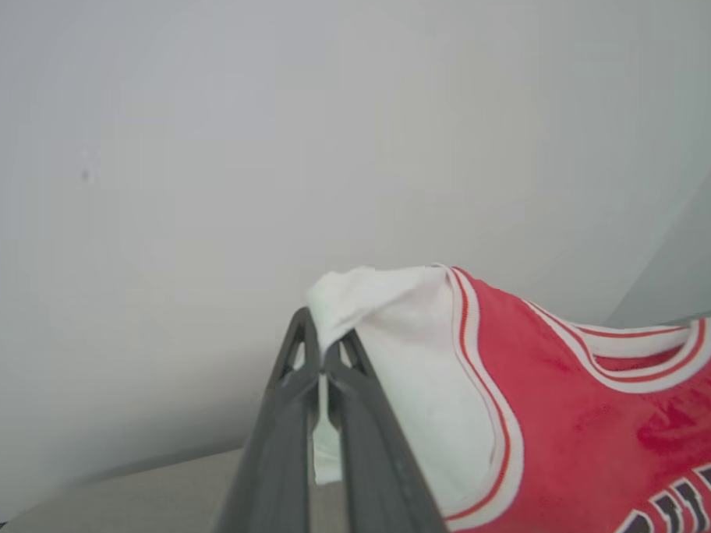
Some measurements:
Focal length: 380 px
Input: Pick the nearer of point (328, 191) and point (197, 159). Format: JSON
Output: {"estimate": "point (197, 159)"}
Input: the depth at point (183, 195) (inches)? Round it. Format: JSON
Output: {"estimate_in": 13}
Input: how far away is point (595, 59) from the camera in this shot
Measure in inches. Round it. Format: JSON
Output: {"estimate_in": 14}
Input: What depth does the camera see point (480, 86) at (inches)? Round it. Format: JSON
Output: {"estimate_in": 13}
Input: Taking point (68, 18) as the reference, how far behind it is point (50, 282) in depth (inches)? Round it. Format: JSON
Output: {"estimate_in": 5}
